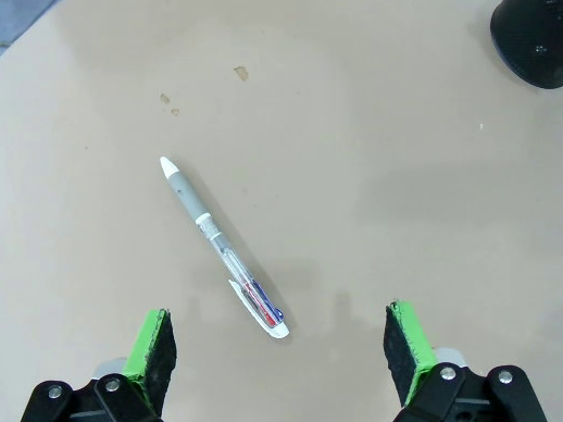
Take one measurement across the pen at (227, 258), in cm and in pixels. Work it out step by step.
Actual size: about 13.6 cm
Edge pixels: (161, 165), (282, 336)
Apparent size = sqrt((282 - 161)^2 + (336 - 165)^2) = 209 px
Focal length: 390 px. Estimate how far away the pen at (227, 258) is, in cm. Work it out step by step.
Depth = focal length * actual size / apparent size = 390 * 13.6 / 209 = 25.4 cm
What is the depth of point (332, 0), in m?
0.260
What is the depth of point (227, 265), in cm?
24.2
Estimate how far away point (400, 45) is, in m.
0.249
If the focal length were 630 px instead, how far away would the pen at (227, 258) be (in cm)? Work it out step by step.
Depth = focal length * actual size / apparent size = 630 * 13.6 / 209 = 41.0 cm
